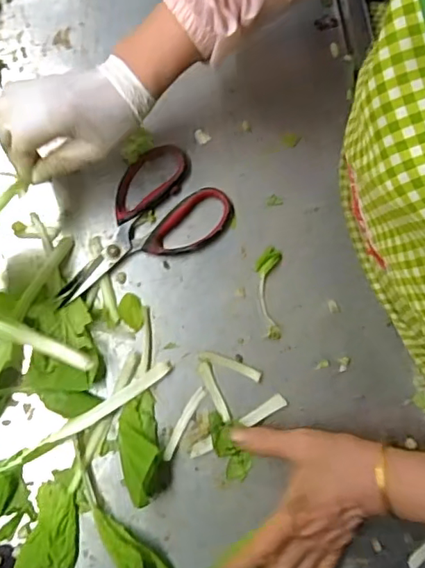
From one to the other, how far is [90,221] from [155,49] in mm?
175

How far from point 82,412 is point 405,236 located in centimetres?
31.6

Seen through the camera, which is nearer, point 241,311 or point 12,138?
point 12,138

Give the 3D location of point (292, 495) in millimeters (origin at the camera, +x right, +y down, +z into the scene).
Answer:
(62, 166, 436)

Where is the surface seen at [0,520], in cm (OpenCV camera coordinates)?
(-18.7, 20.7, 47.1)

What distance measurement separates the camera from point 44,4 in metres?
0.54

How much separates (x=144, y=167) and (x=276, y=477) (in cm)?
31.1

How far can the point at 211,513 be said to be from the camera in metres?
0.47

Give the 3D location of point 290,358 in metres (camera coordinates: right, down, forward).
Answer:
(0.071, 0.067, 0.499)

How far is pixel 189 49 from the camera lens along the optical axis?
1.371ft

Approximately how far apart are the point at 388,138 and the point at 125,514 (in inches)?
15.20

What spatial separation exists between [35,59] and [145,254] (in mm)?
235

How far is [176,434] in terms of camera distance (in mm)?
484

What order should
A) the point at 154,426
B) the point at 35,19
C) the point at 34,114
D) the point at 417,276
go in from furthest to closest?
the point at 35,19 → the point at 154,426 → the point at 34,114 → the point at 417,276

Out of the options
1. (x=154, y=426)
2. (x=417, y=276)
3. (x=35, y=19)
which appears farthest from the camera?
(x=35, y=19)

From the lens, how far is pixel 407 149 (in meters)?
0.24

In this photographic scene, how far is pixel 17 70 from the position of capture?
0.53 metres

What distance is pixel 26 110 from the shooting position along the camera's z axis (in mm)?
406

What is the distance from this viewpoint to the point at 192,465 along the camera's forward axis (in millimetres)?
485

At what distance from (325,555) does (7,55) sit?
551mm

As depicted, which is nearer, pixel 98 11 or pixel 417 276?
pixel 417 276

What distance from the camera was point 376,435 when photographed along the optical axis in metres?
0.50

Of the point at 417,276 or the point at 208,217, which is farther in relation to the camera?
the point at 208,217
